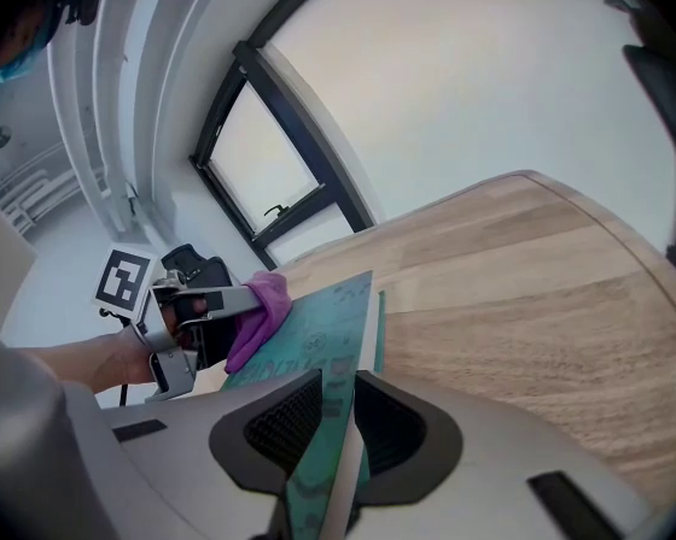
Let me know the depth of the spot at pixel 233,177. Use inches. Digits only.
42.6
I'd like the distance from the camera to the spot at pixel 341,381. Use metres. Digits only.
0.107
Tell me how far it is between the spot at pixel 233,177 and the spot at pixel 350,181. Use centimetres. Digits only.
85.0
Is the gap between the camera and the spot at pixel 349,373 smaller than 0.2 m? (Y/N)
Y
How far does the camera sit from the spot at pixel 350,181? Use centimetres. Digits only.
79.1
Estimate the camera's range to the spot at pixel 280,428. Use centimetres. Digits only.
6.0
